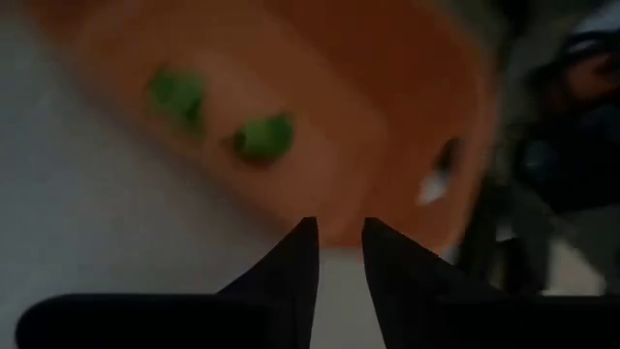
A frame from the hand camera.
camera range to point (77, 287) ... 12.8cm.
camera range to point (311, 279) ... 8.0cm.
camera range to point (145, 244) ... 14.4cm.
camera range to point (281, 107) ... 19.1cm.
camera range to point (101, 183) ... 14.3cm.
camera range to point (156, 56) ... 16.7cm.
